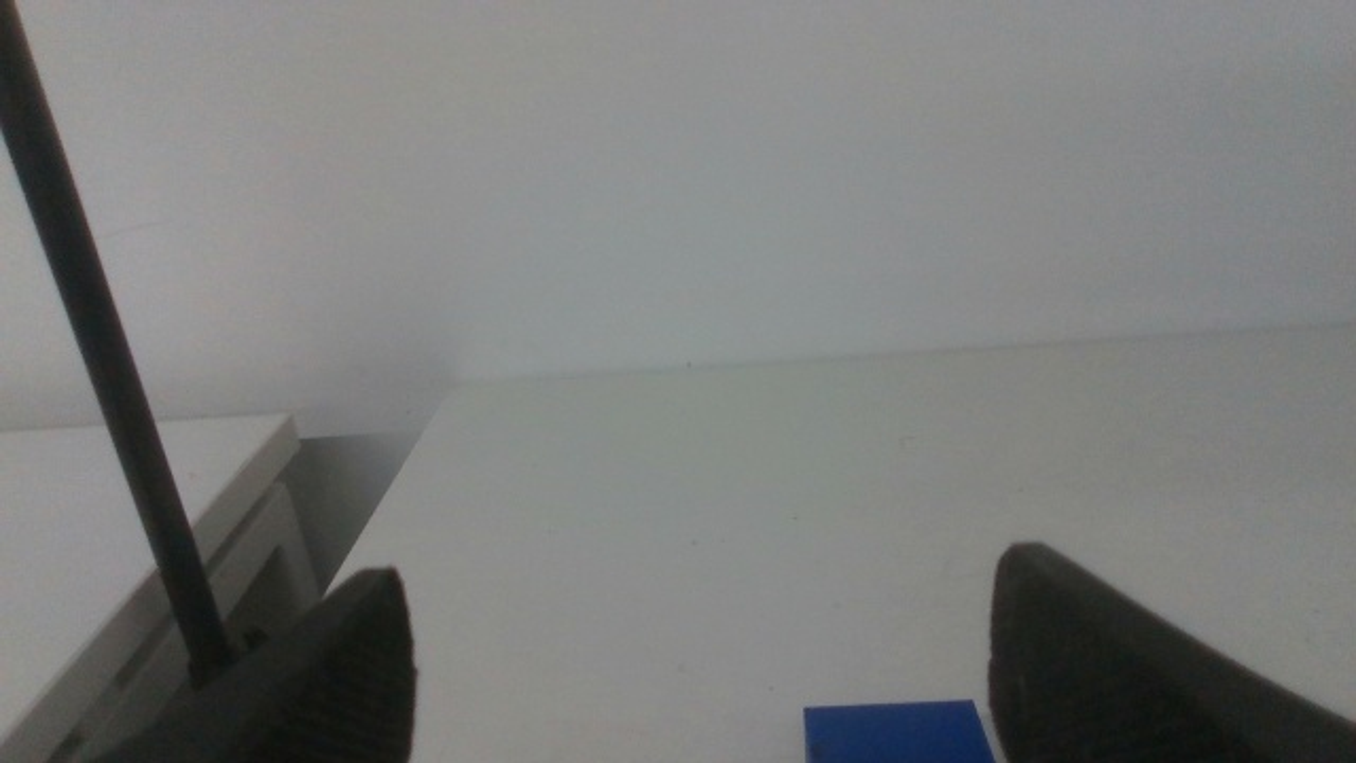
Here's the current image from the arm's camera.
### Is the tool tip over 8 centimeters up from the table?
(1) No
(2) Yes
(2)

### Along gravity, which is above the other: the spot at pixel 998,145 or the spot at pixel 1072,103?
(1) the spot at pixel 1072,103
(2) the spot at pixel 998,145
(1)

